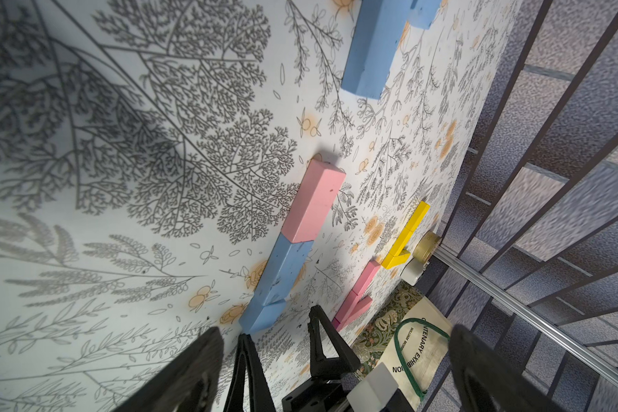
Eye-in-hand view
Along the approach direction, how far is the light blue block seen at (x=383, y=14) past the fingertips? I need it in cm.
9.6 centimeters

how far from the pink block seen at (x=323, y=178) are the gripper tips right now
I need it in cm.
9.6 centimeters

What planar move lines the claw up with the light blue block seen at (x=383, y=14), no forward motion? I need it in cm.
right 2.8 centimeters / up 11.8 centimeters

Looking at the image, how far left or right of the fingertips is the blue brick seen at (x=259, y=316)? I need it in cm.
left 6.1 centimeters

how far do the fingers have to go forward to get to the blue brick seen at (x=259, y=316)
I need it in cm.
7.0 centimeters

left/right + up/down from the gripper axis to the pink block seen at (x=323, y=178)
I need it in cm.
left 0.6 centimeters / up 3.0 centimeters

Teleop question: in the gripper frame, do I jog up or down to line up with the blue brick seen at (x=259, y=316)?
down

